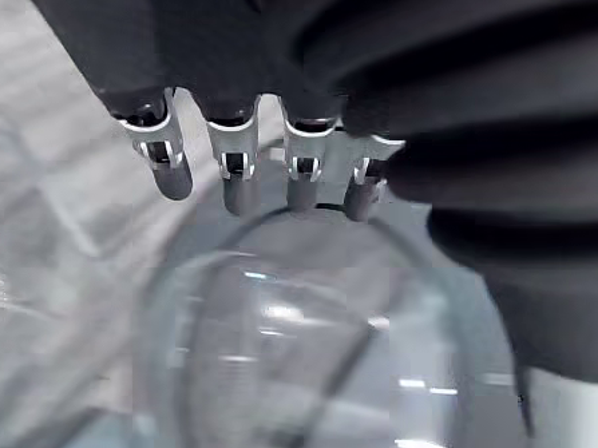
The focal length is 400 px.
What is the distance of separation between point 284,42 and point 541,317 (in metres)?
0.070

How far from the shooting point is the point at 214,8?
7.7 centimetres

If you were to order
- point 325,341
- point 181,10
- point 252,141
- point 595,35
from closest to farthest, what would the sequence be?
point 595,35, point 181,10, point 252,141, point 325,341

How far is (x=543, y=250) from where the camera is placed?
6.8cm

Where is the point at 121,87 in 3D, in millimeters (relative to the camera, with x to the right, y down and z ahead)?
(-41, -31, 98)

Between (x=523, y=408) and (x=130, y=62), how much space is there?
5.15 inches

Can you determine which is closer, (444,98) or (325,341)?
(444,98)

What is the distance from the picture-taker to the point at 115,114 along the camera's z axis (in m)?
0.112

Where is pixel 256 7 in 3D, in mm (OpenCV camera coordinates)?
(-7, -37, 74)

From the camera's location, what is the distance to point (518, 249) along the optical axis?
0.232 feet

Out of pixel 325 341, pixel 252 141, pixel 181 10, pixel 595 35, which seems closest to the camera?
pixel 595 35

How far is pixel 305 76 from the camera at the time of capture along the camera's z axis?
0.078 m

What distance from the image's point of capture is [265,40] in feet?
0.253

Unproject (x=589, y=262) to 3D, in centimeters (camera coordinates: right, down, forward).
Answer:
(4.8, 0.6, 6.4)

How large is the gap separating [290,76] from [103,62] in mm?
40

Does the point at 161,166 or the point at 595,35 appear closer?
the point at 595,35

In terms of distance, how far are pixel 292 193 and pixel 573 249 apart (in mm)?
119

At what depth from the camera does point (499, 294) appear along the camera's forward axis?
0.080 meters

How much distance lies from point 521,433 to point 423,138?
207 millimetres

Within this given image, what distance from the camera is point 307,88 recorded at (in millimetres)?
88

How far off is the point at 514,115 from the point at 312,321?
25.4 cm

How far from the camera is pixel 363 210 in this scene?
0.527ft

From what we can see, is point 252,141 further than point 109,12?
Yes
